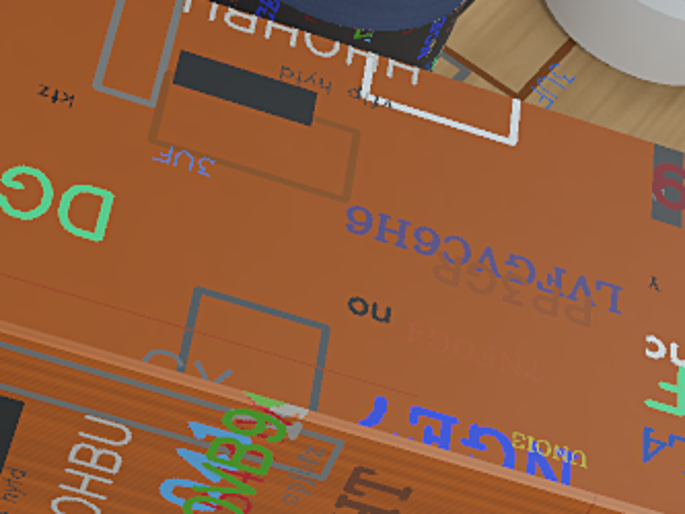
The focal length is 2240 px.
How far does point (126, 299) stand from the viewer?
0.23m

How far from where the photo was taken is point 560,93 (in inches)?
27.42

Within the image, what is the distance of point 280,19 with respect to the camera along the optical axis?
19.86 inches

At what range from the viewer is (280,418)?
22.3 centimetres
